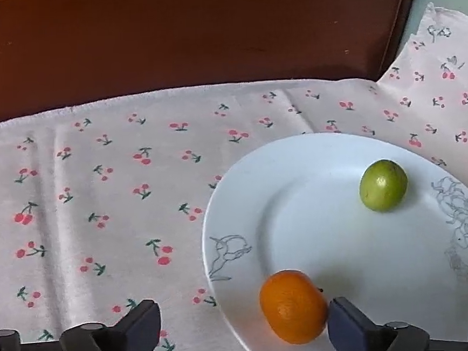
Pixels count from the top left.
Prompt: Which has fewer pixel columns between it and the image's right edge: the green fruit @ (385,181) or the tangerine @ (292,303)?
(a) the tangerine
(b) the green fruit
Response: b

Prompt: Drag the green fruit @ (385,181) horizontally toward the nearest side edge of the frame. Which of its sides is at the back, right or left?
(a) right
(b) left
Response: b

